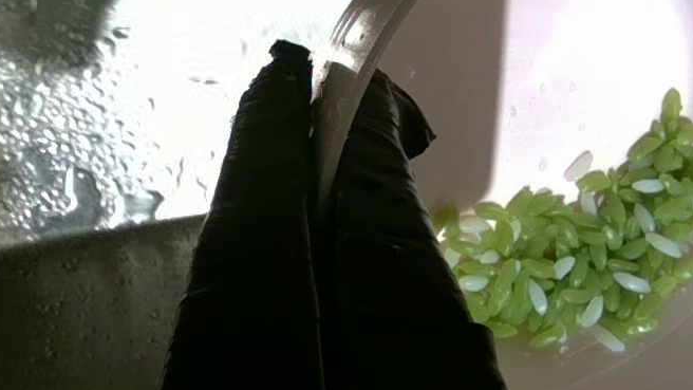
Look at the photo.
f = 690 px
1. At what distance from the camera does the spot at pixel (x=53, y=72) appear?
37.5 cm
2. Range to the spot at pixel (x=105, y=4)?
36.5 cm
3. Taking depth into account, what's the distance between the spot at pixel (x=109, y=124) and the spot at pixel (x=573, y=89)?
29.5 cm
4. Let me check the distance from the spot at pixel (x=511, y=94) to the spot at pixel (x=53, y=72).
29.2 cm
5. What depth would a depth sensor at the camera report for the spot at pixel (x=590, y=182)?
19.0 cm
